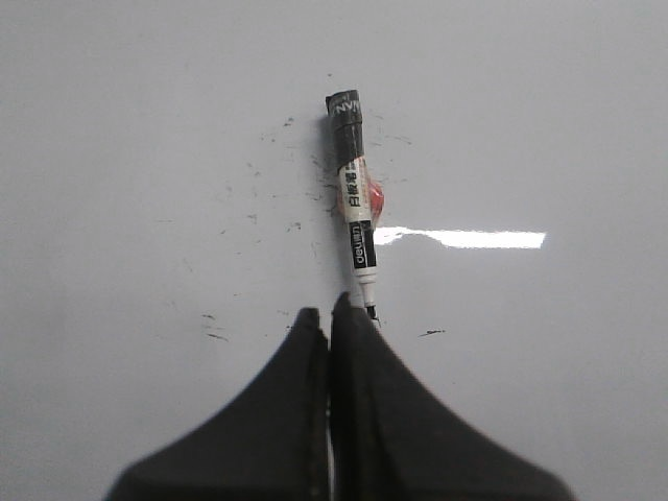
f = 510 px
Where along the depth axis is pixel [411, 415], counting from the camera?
Pixel [411, 415] sits about 74 millimetres away.

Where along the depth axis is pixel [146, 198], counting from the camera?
Pixel [146, 198] sits about 328 millimetres away.

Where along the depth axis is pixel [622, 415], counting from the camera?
Pixel [622, 415] sits about 320 millimetres away.

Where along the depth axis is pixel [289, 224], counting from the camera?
Pixel [289, 224] sits about 326 millimetres away.

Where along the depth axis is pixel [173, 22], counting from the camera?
Pixel [173, 22] sits about 336 millimetres away.

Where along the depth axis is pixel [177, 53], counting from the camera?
Pixel [177, 53] sits about 335 millimetres away.

